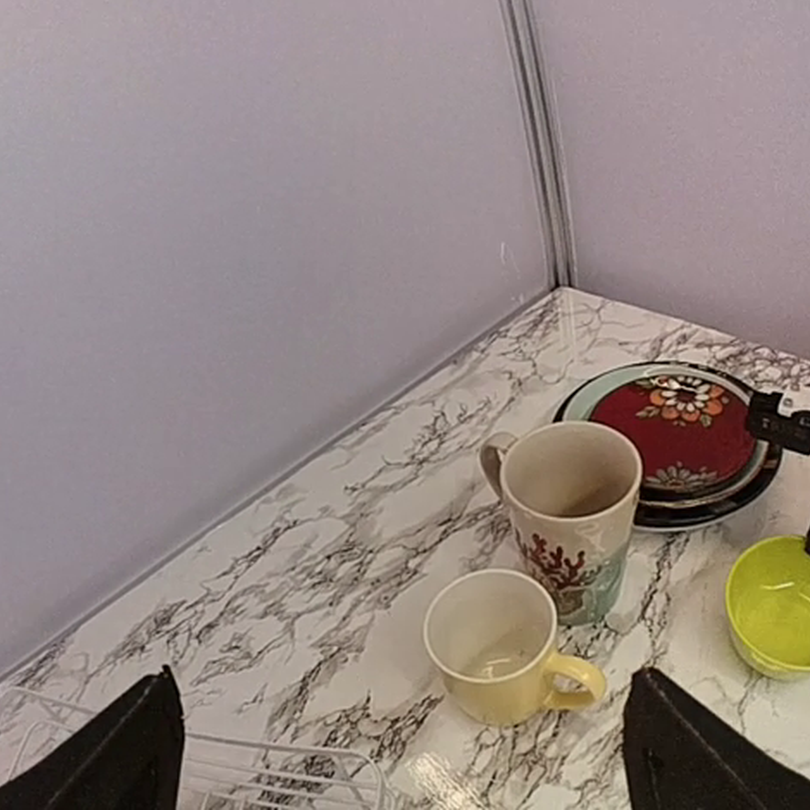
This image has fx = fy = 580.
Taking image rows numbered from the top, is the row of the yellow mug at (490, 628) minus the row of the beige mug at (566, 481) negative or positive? Positive.
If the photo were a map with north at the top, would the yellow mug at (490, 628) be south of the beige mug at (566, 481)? Yes.
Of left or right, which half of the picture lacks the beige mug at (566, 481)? Left.
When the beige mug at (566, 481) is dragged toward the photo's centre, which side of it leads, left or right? Left.
